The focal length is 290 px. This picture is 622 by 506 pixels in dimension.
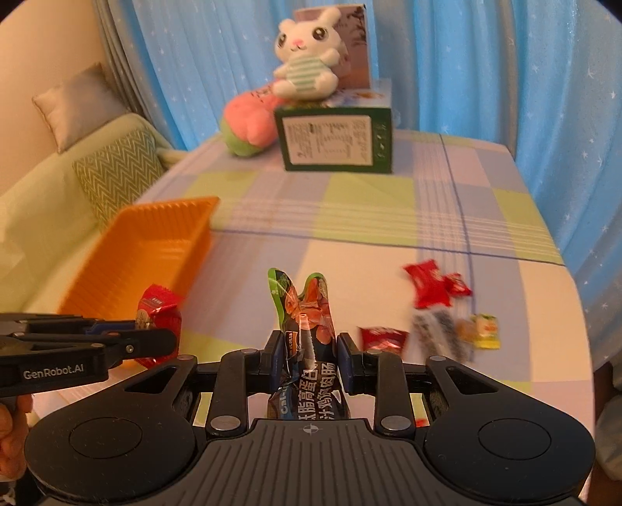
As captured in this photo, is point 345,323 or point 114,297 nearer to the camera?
point 345,323

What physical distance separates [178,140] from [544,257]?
1565 mm

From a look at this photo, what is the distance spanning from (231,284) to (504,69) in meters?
0.69

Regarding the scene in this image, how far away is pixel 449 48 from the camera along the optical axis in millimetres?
505

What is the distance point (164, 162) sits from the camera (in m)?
1.21

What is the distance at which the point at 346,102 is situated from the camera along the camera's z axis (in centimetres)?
43.2

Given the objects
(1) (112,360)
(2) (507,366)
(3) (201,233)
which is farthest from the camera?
(3) (201,233)

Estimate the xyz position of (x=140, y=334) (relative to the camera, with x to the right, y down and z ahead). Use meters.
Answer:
(-0.106, 0.040, 0.157)

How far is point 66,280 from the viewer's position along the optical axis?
94.5cm

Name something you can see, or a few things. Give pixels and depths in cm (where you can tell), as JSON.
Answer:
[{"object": "yellow candy", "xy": [481, 328], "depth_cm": 26.6}, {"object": "small red candy", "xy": [383, 336], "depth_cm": 28.1}, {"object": "clear dark packet", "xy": [439, 336]}, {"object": "long green-and-black sausage packet", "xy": [305, 311], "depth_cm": 14.4}, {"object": "tray", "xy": [147, 249], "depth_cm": 44.9}]

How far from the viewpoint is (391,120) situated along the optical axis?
412 millimetres

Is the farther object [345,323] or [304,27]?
[304,27]

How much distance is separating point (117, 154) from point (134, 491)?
136.8 cm

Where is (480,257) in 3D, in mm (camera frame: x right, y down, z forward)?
(225, -17, 339)

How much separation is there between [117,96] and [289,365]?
1687mm

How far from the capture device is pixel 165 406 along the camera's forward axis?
59mm

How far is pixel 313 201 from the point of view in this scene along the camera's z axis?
1.513 feet

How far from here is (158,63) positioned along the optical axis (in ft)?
3.13
